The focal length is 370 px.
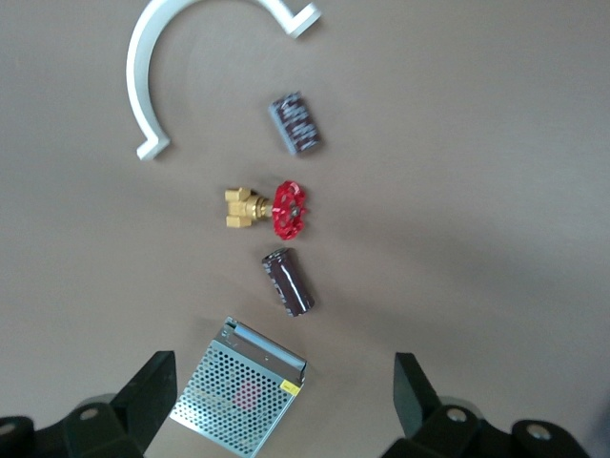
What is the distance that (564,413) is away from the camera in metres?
0.378

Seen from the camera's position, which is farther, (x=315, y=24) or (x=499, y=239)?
(x=499, y=239)

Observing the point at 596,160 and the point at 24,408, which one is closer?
the point at 596,160

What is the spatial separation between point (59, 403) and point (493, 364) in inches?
19.62

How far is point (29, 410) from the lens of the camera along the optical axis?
44.9cm

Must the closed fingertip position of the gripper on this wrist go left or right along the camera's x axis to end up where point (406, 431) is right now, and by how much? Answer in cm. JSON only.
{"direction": "right", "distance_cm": 4.6}

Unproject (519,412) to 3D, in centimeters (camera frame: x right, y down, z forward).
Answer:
(22.2, 18.8, 38.3)

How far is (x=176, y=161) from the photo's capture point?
14.10 inches

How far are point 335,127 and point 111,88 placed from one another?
0.712 ft

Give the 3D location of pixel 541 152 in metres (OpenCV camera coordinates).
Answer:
(0.205, -0.071, 0.321)

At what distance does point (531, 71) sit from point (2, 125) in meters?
0.498

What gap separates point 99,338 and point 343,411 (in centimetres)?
28.6

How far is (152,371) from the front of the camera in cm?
13.1

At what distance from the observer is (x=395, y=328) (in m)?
0.375

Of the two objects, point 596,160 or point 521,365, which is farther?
point 521,365

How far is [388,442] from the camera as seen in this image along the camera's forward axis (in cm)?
40.7

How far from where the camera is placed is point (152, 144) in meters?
0.332

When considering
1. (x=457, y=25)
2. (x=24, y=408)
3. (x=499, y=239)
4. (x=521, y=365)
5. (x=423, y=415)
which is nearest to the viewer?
(x=423, y=415)

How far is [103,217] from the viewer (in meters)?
0.380

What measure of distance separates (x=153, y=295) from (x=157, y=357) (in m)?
0.278

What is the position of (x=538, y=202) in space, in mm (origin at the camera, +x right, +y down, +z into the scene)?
(208, -27, 332)

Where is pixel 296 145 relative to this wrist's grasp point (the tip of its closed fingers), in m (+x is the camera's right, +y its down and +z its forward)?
(0.001, -0.137, 0.152)

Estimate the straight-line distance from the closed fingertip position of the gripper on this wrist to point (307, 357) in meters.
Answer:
0.240

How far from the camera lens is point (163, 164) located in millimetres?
360

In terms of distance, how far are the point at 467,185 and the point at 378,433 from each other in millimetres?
282

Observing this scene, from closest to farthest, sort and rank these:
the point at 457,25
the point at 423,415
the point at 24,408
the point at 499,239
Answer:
the point at 423,415, the point at 457,25, the point at 499,239, the point at 24,408

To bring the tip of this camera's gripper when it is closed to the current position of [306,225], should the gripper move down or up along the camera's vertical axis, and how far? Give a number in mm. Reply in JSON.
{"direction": "up", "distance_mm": 69}
